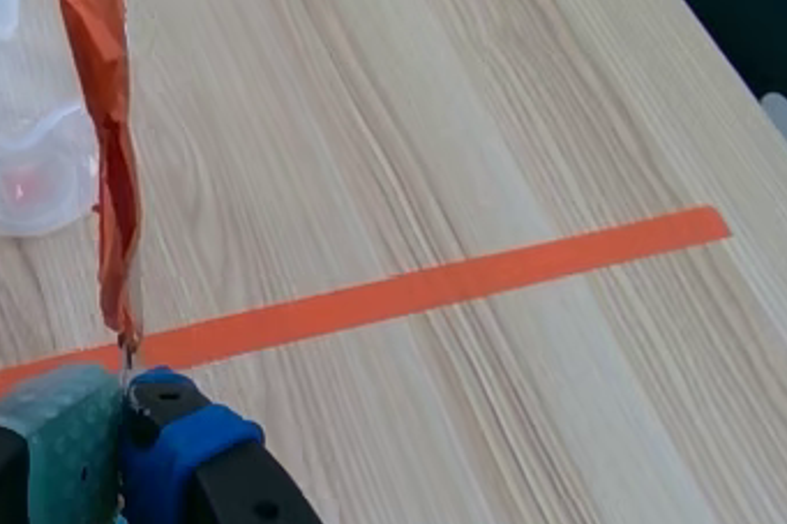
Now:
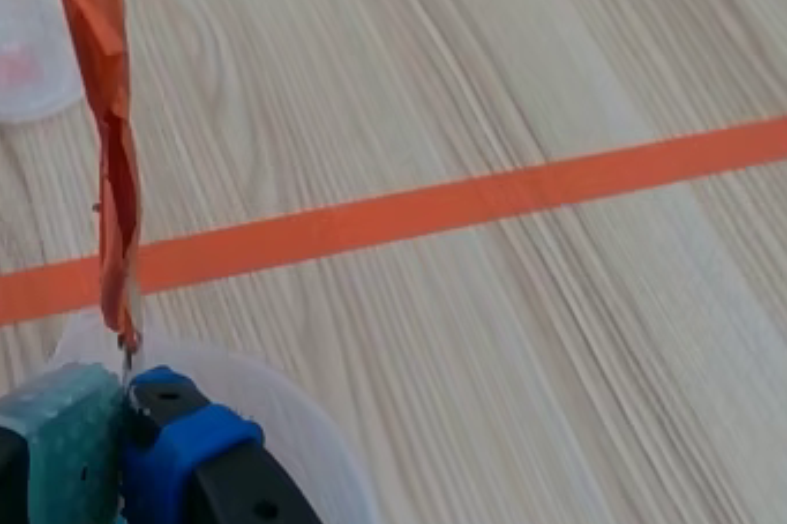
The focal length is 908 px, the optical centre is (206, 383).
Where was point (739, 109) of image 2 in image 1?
[629, 210]
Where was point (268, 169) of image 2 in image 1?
[237, 270]
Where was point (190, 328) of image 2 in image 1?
hidden
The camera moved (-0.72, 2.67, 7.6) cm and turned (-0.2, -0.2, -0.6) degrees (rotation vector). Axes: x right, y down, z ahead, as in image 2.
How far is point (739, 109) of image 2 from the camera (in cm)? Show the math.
Match in image 1: (629, 210)
Lens distortion: too large to triangulate
Depth: about 36.1 cm
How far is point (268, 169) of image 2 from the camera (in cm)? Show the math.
Match in image 1: (237, 270)
Lens distortion: small
With the camera's turn undone = (237, 270) rotated by (0.2, 0.2, 0.6) degrees = (241, 267)
Shift in y = 267 - 169 = 98 px
Pixels from centre = 267 - 383 = -116 px
Depth = (focal length * move down - pixels from centre * move ahead) / shift = (908 * 2.67 - (-116) * 7.6) / 98 = (2424.36 - (-881.6)) / 98 = 3305.96 / 98 = 33.7 cm
